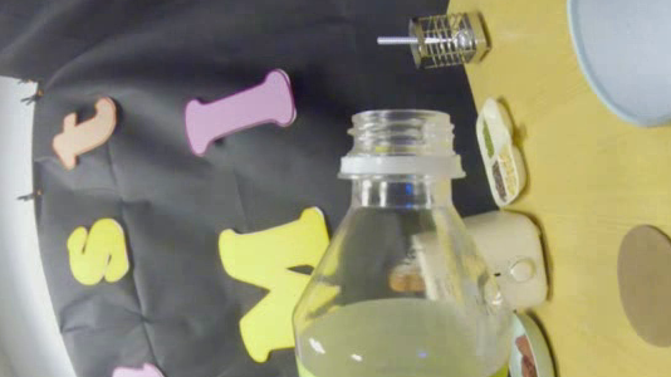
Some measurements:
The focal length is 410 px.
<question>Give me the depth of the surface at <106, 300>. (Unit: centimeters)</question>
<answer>The depth is 91.7 cm.</answer>
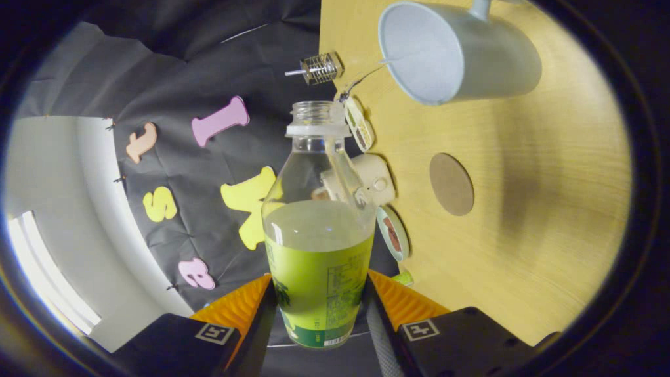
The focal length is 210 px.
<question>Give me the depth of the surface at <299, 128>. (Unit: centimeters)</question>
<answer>The depth is 8.9 cm.</answer>
